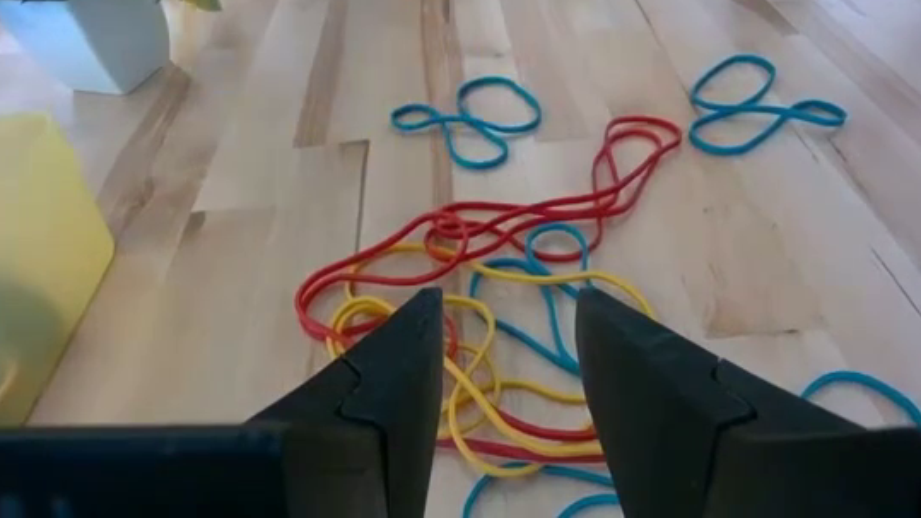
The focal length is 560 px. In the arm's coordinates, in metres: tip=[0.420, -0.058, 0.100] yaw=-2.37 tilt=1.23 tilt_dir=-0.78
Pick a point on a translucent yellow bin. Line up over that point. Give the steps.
Translucent yellow bin: pixel (9, 233)
Spot straight below the gripper: (515, 501)
Error right in the picture ≈ -0.172 m
Error up in the picture ≈ 0.071 m
Picture right, in the arm's axes = (cos(yaw), sin(yaw)) = (cos(-2.37), sin(-2.37)) = (-0.717, -0.697)
Picture up, in the arm's axes = (-sin(yaw), cos(yaw)) = (0.697, -0.717)
Move = error right * picture right + error up * picture up = -0.172 * (-0.717, -0.697) + 0.071 * (0.697, -0.717) = (0.173, 0.069) m
New position = tip + move = (0.420, -0.058) + (0.173, 0.069) = (0.593, 0.011) m
Distance to move = sqrt(0.173^2 + 0.069^2) = 0.186 m
Lined up before the move (within 0.02 m)? 0.186 >= 0.02, so no
